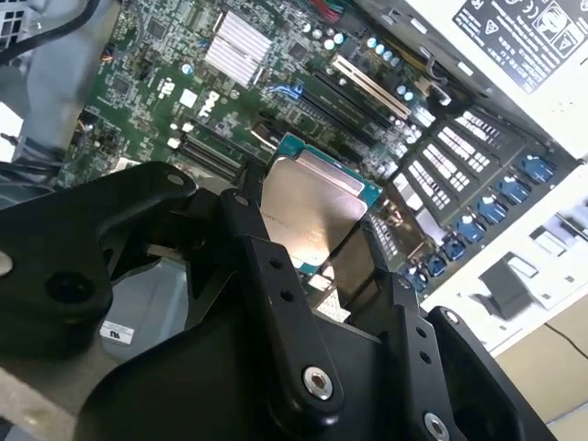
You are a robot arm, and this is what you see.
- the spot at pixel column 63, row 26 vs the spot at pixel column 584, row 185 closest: the spot at pixel column 584, row 185
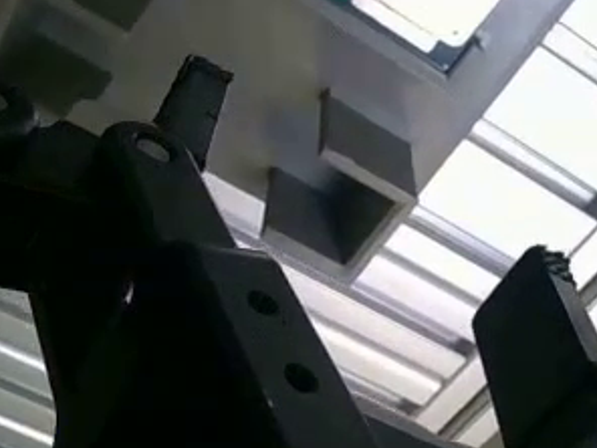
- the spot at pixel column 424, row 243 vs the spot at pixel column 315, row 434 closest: the spot at pixel column 315, row 434
